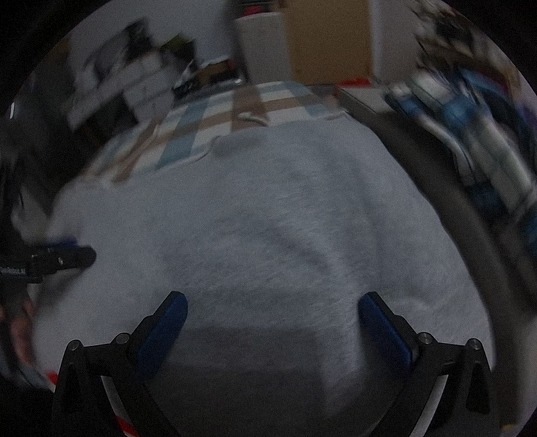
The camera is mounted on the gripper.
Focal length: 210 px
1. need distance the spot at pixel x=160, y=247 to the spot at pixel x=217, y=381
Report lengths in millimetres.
99
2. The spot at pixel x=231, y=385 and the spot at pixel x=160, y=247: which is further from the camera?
spot at pixel x=160, y=247
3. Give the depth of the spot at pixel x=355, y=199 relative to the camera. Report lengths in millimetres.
122
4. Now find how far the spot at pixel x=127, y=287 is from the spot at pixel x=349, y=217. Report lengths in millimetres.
159
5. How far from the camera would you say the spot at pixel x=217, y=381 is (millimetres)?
79
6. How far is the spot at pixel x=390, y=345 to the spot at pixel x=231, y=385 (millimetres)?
74
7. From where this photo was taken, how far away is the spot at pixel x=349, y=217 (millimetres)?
118
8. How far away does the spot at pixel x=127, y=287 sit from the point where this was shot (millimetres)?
119
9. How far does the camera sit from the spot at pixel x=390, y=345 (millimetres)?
68
